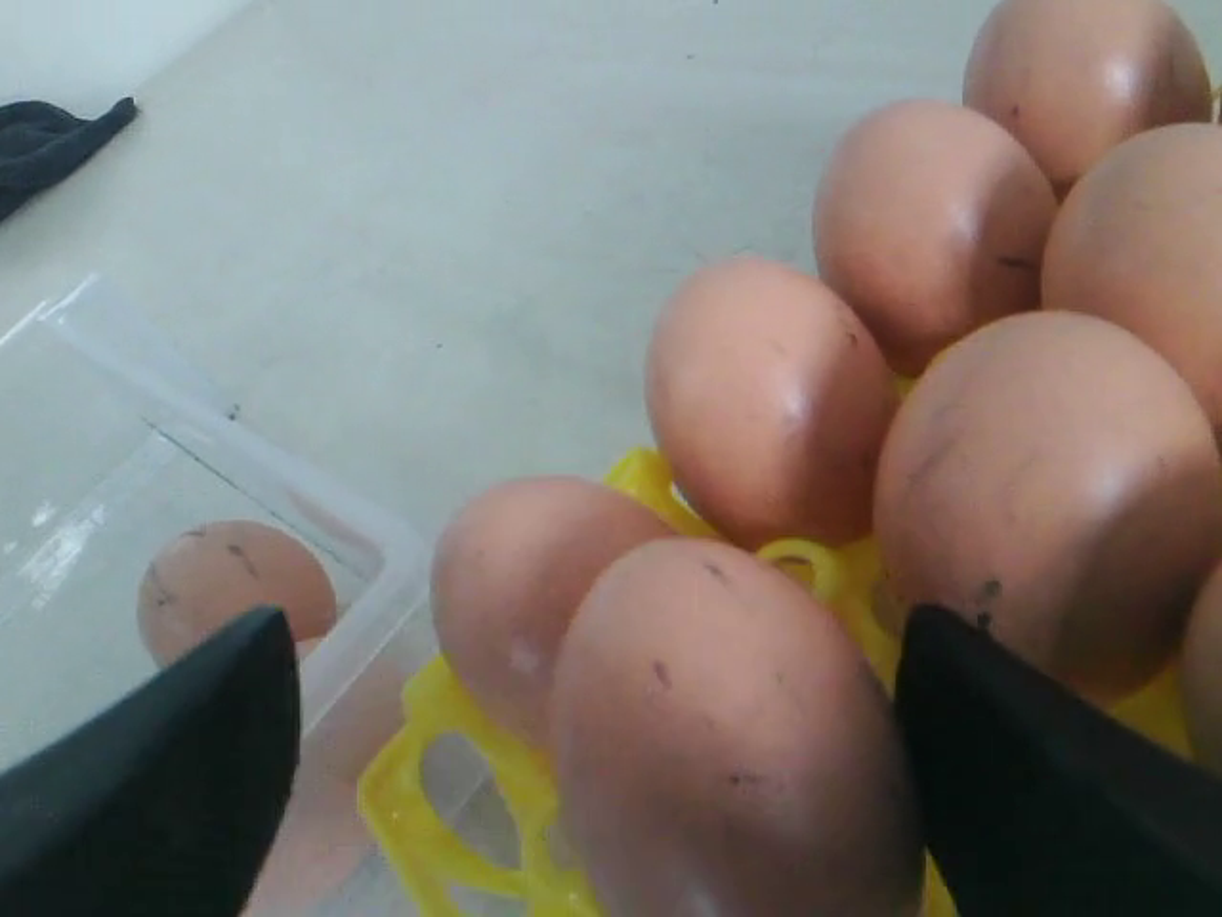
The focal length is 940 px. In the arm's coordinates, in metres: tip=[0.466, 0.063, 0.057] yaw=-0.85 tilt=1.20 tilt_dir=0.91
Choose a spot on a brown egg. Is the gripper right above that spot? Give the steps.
Brown egg: pixel (736, 736)
Where the gripper would land: (774, 870)
Error right in the image ≈ 0.020 m (measured parallel to the ground, though from here the point appears left of the landing spot)
Error up in the image ≈ -0.019 m (measured parallel to the ground, though from here the point appears above the landing spot)
Image right, in the arm's axes = (cos(yaw), sin(yaw)) = (cos(-0.85), sin(-0.85)) = (0.660, -0.751)
Image up, in the arm's axes = (-sin(yaw), cos(yaw)) = (0.751, 0.660)
Move = error right · image right + error up · image up = 0.020 · (0.660, -0.751) + (-0.019) · (0.751, 0.660) = (-0.001, -0.028) m
Goal = tip + move = (0.466, 0.063) + (-0.001, -0.028) = (0.465, 0.035) m
Distance to move = √((-0.001)² + (-0.028)²) = 0.028 m
Lined up (within 0.02 m)? 0.028 ≥ 0.02, so no
